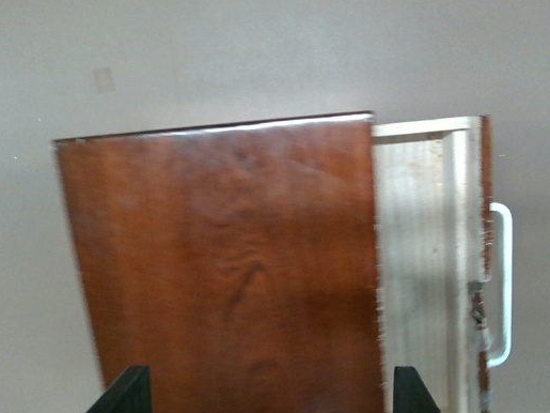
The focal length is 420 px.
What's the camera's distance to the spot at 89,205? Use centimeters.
35.1 centimeters
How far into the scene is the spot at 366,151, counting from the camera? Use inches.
12.3 inches
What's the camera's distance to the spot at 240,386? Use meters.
0.365 meters
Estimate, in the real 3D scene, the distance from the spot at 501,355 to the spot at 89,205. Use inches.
16.2 inches
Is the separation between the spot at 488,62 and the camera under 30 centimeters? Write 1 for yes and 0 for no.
0
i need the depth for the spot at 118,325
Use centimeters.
36.8 centimeters
